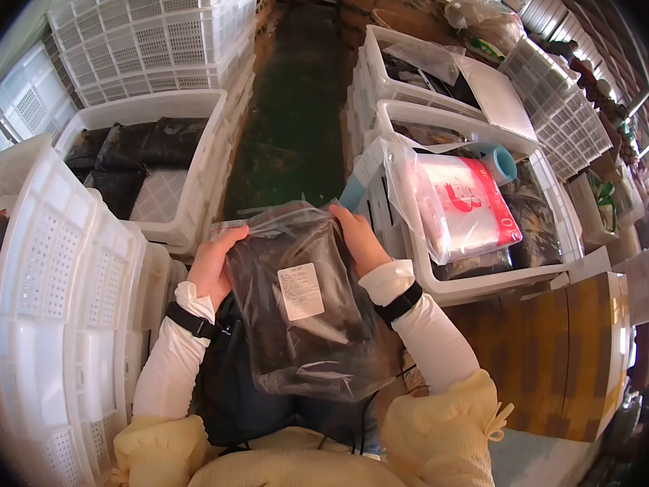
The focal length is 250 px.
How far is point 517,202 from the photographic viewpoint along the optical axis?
47.2cm

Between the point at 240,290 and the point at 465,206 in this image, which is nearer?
the point at 240,290

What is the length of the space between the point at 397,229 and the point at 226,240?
297 millimetres

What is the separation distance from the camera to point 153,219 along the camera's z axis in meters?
0.480

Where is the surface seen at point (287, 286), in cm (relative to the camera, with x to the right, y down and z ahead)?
(-4.8, 5.5, 31.6)

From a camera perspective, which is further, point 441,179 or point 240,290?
point 441,179

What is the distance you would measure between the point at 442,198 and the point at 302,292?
0.275 metres

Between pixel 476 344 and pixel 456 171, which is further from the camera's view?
pixel 476 344

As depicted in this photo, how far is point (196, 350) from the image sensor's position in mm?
259

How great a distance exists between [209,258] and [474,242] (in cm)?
40.1

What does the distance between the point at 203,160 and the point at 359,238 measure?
0.386m

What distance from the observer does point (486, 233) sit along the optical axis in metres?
0.377

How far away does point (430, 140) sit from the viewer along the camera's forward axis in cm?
48.1

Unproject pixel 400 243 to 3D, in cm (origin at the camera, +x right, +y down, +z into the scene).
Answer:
(13.5, 0.0, 43.2)

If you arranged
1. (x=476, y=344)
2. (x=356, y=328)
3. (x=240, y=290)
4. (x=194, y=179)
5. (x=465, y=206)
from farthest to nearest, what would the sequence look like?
(x=476, y=344)
(x=194, y=179)
(x=465, y=206)
(x=356, y=328)
(x=240, y=290)

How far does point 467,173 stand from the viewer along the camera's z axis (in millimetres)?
430

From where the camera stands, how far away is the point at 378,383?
1.182 feet

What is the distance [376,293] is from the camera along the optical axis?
0.322m

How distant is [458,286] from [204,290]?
0.350 metres

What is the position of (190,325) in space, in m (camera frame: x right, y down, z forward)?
(-0.162, 0.098, 0.259)

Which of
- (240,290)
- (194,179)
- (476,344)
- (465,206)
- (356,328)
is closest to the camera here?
(240,290)

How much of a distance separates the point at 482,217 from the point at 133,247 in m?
0.563

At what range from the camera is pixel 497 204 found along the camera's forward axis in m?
0.424
